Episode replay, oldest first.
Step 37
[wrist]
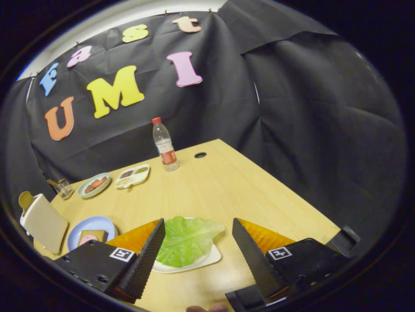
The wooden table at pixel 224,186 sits 0.371 m from the camera.
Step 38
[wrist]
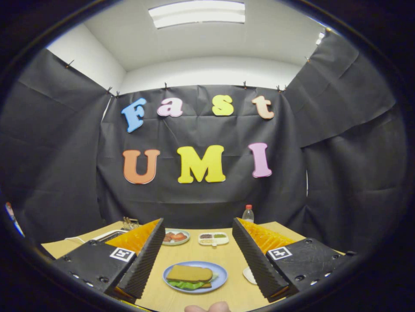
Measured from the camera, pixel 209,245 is 0.560 m away.
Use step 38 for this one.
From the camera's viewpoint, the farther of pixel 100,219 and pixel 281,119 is pixel 281,119.
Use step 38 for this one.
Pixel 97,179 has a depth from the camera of 0.863 m.
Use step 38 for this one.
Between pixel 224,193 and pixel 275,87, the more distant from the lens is pixel 275,87.
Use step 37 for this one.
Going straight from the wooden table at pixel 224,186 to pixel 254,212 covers 0.131 m.
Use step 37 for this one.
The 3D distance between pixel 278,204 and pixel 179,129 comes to 0.744 m.
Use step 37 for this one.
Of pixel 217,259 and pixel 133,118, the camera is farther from pixel 133,118.
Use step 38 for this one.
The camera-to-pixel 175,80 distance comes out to 1.302 m.
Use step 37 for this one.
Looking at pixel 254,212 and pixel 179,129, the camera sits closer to pixel 254,212.
